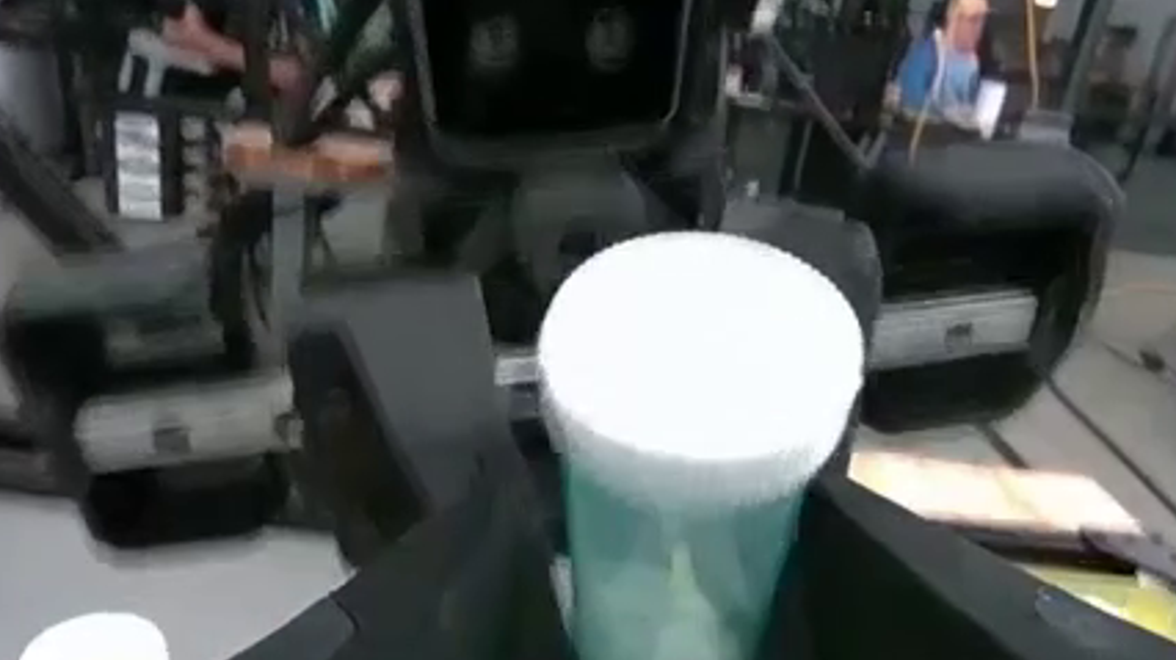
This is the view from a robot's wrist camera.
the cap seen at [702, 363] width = 2.6 cm
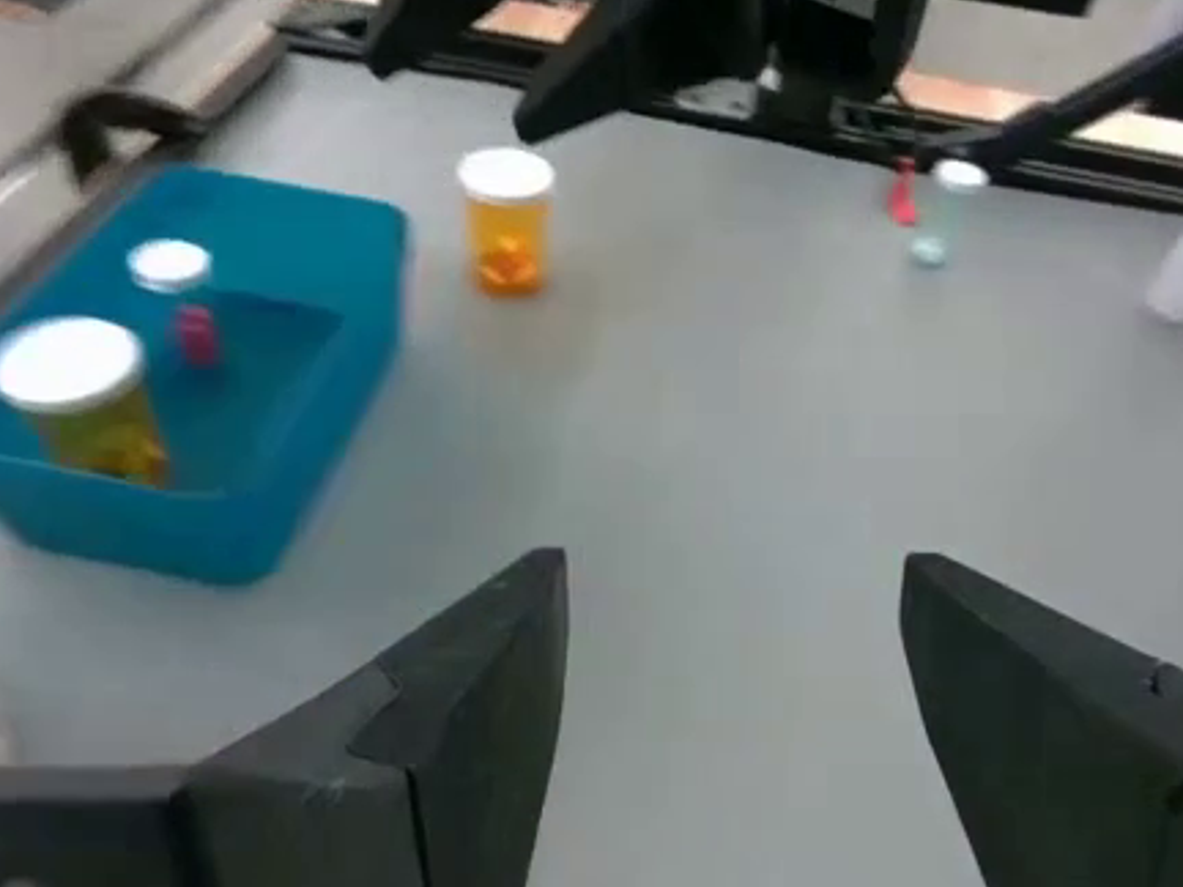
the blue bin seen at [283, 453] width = 13.7 cm
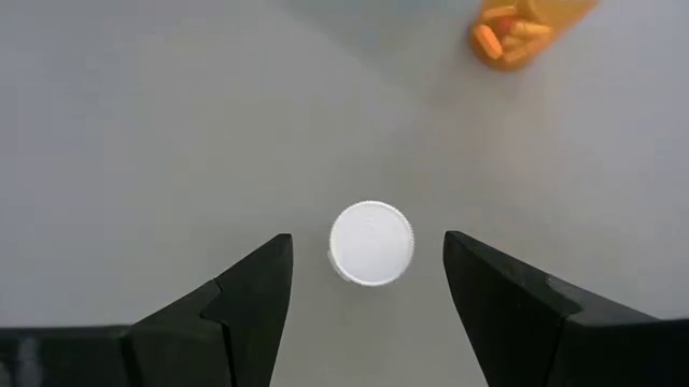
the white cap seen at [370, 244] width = 2.4 cm
